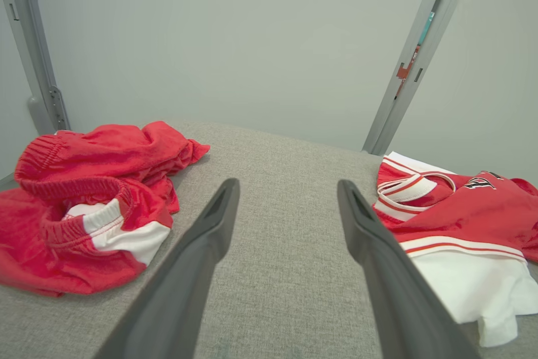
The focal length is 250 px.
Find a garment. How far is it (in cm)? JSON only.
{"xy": [69, 232], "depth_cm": 15.0}
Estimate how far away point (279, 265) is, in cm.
21.3
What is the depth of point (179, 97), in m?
0.721
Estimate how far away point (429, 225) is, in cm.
25.7
